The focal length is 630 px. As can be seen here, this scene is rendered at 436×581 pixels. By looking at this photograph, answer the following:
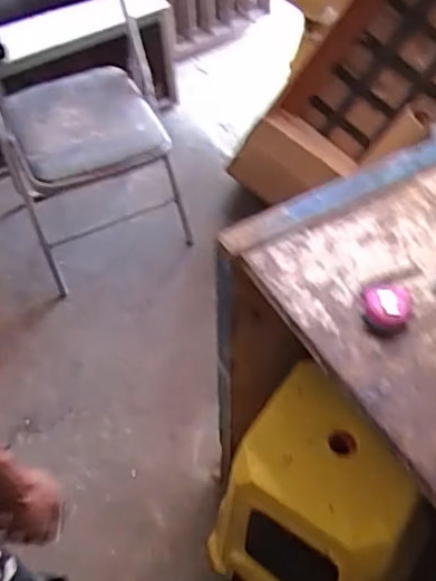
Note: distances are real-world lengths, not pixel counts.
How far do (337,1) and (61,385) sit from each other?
1.226 meters

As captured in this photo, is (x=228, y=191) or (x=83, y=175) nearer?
(x=83, y=175)

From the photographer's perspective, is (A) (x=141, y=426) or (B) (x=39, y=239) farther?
(B) (x=39, y=239)

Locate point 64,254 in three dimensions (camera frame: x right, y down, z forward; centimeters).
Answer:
(-41.8, -9.7, 170.3)

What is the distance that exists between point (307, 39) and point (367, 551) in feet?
4.405

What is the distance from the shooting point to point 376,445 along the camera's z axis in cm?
102.9

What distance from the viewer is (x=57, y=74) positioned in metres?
1.669

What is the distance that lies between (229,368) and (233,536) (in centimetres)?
32.6

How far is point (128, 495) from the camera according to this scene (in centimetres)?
141.5

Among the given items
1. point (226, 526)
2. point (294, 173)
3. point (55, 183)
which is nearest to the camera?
point (226, 526)

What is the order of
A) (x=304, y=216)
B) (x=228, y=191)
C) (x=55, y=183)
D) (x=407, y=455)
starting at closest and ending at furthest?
(x=407, y=455), (x=304, y=216), (x=55, y=183), (x=228, y=191)

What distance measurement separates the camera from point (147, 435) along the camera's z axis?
4.820ft

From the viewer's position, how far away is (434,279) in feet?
2.894

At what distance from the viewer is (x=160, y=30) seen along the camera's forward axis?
185.2cm

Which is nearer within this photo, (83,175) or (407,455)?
(407,455)

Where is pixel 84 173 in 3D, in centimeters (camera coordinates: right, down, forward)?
(-30.4, -26.6, 141.3)

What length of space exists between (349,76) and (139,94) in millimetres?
540

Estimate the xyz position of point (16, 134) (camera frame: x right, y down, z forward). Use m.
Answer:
(-0.471, -0.363, 1.440)

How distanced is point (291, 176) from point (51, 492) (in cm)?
107.3

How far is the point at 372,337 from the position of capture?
0.830 m

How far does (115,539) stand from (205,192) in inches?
36.34

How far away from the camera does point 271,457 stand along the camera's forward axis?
0.974 meters

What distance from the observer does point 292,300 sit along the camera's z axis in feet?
2.798
